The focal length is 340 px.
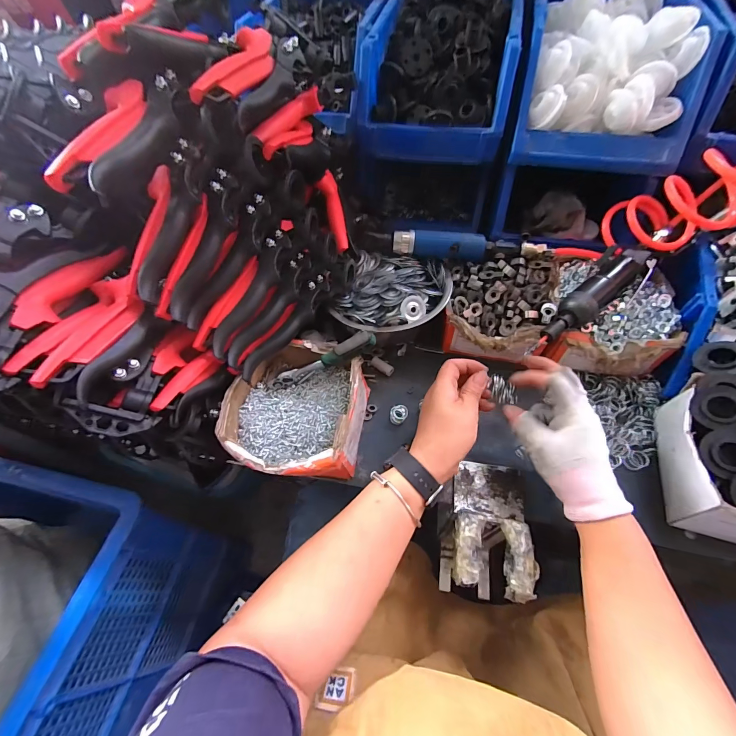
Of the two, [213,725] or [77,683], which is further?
[77,683]

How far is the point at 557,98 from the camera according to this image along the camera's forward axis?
0.417m

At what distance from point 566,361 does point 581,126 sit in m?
0.301

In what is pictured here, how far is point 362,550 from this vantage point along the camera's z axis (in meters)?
0.302

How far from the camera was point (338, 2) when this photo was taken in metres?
0.562

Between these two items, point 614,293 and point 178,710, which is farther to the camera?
point 614,293

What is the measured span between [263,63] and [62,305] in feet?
1.088

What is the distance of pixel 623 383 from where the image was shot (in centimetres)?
44.1

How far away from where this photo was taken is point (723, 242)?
0.425m

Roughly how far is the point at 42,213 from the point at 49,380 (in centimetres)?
16.6

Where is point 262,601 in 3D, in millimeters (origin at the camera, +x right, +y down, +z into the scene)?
(-89, 196, 285)

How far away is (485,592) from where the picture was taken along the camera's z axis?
0.436 metres

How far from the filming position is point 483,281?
47.2 centimetres

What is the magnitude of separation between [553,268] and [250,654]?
542 millimetres

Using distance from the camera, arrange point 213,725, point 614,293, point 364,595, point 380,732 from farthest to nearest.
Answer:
1. point 614,293
2. point 364,595
3. point 380,732
4. point 213,725

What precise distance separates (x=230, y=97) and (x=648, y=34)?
19.86 inches

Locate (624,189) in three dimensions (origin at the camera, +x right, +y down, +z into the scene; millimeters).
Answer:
(432, -301, 572)

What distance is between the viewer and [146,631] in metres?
0.548

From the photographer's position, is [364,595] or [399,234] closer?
[364,595]

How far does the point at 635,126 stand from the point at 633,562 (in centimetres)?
48.2

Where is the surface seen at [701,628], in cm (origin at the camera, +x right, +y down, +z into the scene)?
(54.1, 42.2, 55.0)

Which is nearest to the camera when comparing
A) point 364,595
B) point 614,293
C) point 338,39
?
point 364,595

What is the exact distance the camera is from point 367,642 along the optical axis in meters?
0.416
